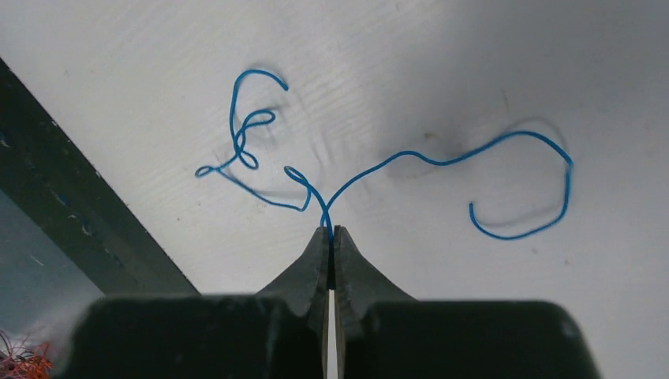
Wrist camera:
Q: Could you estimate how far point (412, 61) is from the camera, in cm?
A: 14.6 centimetres
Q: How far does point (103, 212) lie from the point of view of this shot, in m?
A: 0.276 metres
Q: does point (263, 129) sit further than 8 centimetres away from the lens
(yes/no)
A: yes
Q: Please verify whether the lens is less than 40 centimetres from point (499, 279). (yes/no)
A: yes
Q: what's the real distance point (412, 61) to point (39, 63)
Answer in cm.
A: 23.3 centimetres
